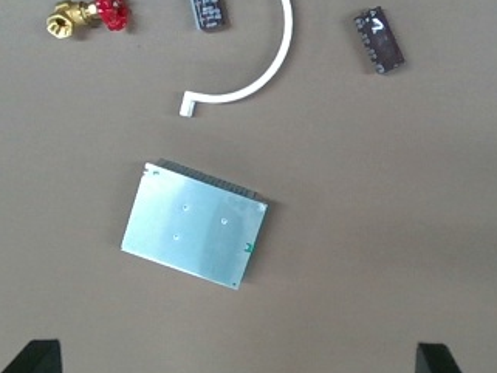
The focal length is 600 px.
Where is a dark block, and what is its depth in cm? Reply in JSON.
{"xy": [380, 39], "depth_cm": 58.9}
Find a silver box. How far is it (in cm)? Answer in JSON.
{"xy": [195, 223], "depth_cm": 61.7}
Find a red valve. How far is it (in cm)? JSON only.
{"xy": [89, 13], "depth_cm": 59.5}
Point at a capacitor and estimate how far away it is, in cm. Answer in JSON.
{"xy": [211, 6], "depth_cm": 59.0}
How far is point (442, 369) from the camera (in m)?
0.133
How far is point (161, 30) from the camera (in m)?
0.621
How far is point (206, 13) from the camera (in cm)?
59.1
